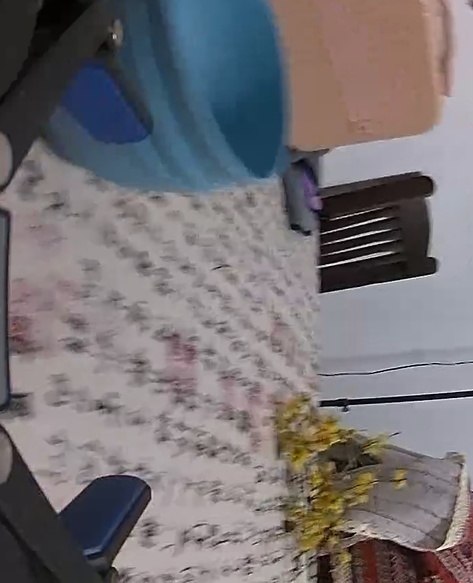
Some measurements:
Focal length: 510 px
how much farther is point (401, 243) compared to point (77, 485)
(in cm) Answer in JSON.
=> {"answer_cm": 99.6}
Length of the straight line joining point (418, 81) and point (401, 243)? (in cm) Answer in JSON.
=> {"answer_cm": 71.1}
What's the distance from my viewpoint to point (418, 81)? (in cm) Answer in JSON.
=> {"answer_cm": 57.7}
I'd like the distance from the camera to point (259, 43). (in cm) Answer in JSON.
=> {"answer_cm": 30.0}
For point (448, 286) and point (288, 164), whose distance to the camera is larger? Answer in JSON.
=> {"answer": "point (448, 286)"}
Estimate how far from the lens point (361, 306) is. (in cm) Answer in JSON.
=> {"answer_cm": 168.5}
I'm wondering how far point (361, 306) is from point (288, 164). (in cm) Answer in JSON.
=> {"answer_cm": 105.0}
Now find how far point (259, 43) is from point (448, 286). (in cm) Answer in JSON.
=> {"answer_cm": 139.1}
